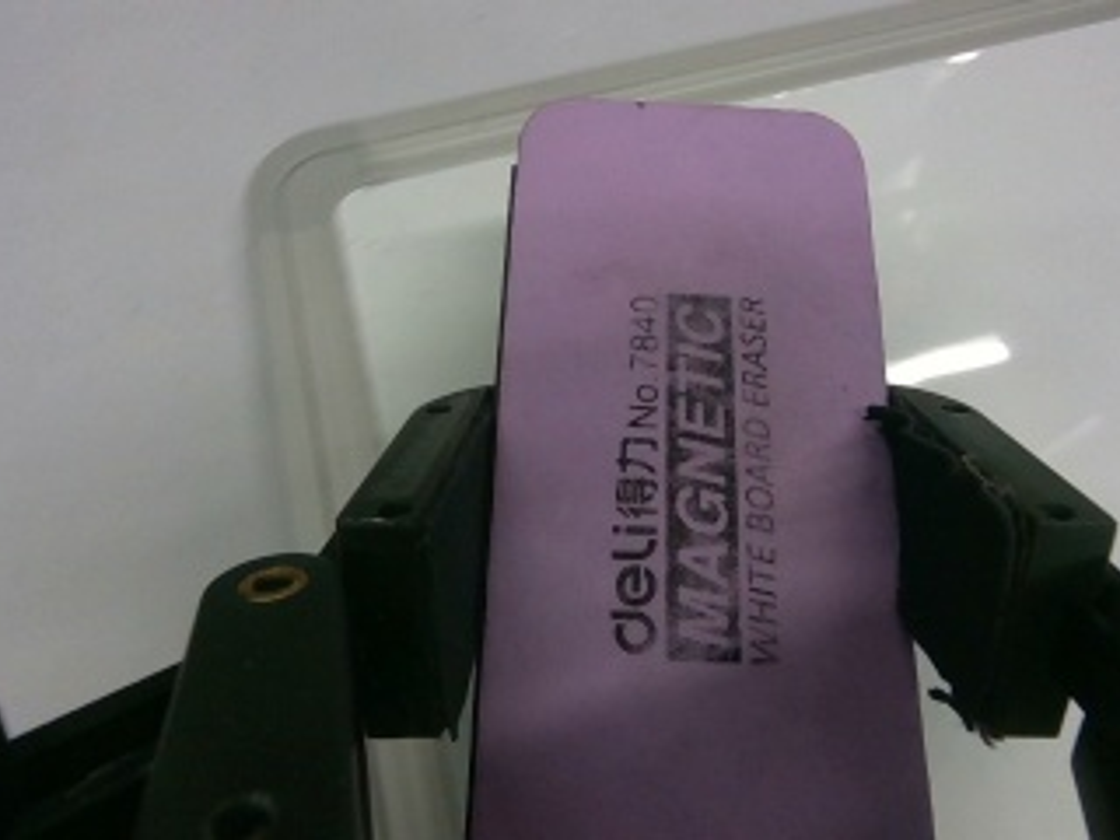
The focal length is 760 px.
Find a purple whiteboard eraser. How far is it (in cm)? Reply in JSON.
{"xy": [701, 701], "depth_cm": 7.7}
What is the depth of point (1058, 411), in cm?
14.0
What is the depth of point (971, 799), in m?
0.115
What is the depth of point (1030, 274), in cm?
15.2
